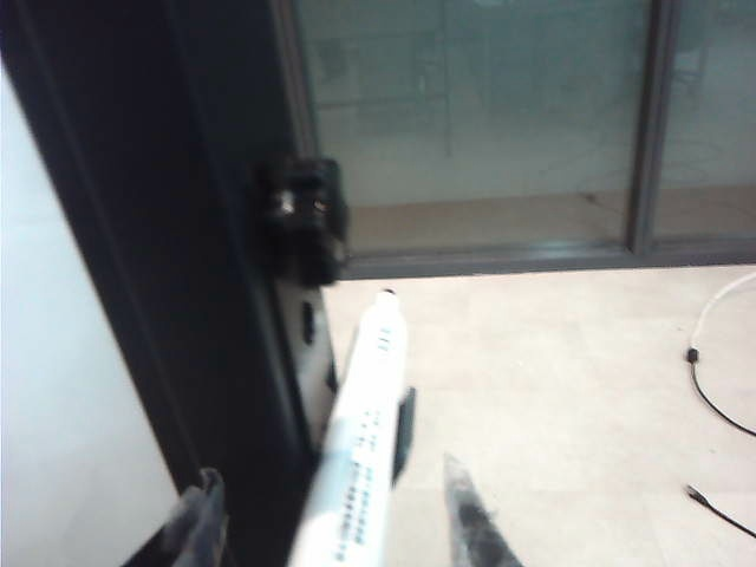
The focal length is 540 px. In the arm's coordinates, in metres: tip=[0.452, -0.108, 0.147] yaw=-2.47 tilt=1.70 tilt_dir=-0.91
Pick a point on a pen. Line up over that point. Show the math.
Pen: at (367, 412)
Going straight down, the gripper lands at: (334, 490)
Offset right in the image ~ 0.005 m
Offset up in the image ~ 0.018 m
Image right, in the arm's axes = (cos(yaw), sin(yaw)) = (cos(-2.47), sin(-2.47)) = (-0.783, -0.622)
Image up, in the arm's axes = (-sin(yaw), cos(yaw)) = (0.622, -0.783)
Move = offset right * image right + offset up * image up = 0.005 * (-0.783, -0.622) + 0.018 * (0.622, -0.783) = (0.007, -0.017) m
New position = tip + move = (0.452, -0.108) + (0.007, -0.017) = (0.459, -0.125) m
Length of the move = sqrt(0.007**2 + (-0.017)**2) = 0.018 m
Lined up before moving (within 0.02 m)? 0.018 < 0.02, so yes
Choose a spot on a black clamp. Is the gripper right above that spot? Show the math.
Black clamp: at (304, 217)
Going straight down, the gripper lands at: (334, 490)
Offset right in the image ~ 0.001 m
Offset up in the image ~ 0.006 m
Image right, in the arm's axes = (cos(yaw), sin(yaw)) = (cos(-2.47), sin(-2.47)) = (-0.783, -0.622)
Image up, in the arm's axes = (-sin(yaw), cos(yaw)) = (0.622, -0.783)
Move = offset right * image right + offset up * image up = 0.001 * (-0.783, -0.622) + 0.006 * (0.622, -0.783) = (0.003, -0.005) m
New position = tip + move = (0.452, -0.108) + (0.003, -0.005) = (0.455, -0.113) m
Length of the move = sqrt(0.003**2 + (-0.005)**2) = 0.006 m
Lined up (within 0.02 m)? 0.006 < 0.02, so yes
